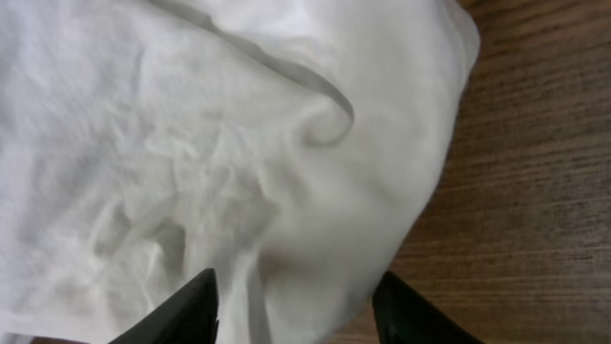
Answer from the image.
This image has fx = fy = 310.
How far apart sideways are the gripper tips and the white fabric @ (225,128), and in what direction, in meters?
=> left 0.030
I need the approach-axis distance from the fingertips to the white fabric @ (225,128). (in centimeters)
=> 4.3
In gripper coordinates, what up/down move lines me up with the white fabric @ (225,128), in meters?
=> up 0.037
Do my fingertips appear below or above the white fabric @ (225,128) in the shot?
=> below
